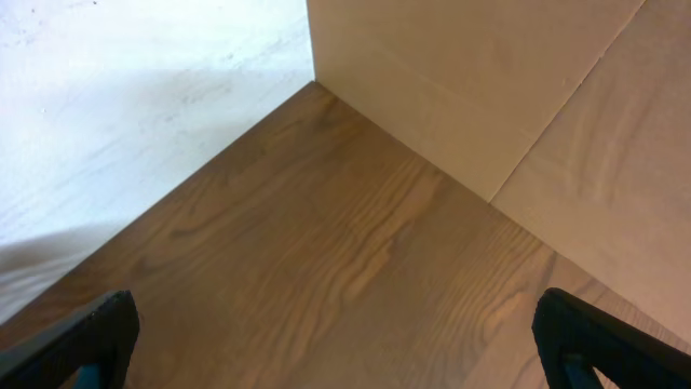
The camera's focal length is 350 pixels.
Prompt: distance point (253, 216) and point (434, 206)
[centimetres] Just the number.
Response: 30.1

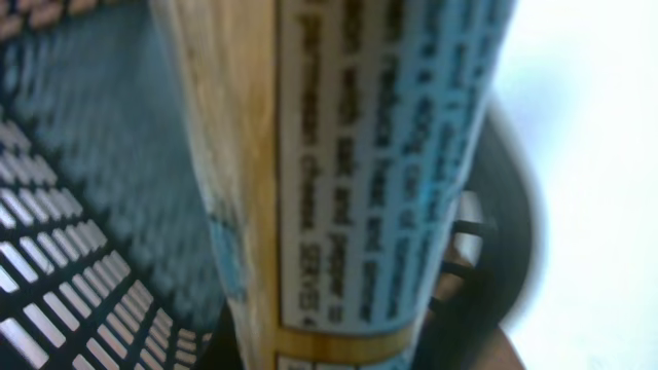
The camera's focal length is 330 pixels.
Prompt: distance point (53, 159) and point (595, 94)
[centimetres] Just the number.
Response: 51.3

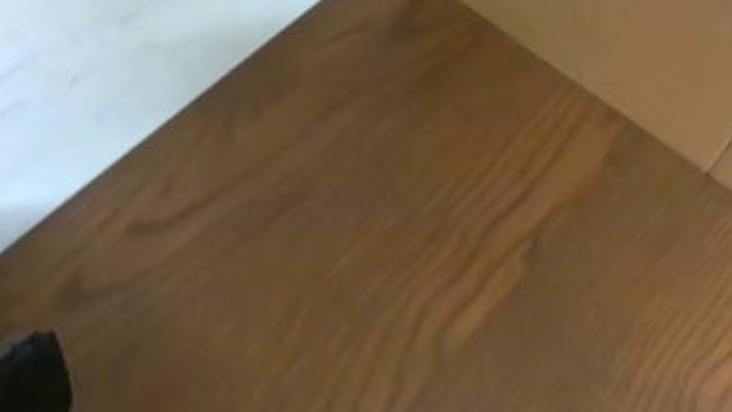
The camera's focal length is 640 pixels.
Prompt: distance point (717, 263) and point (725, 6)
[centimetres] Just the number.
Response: 22.6

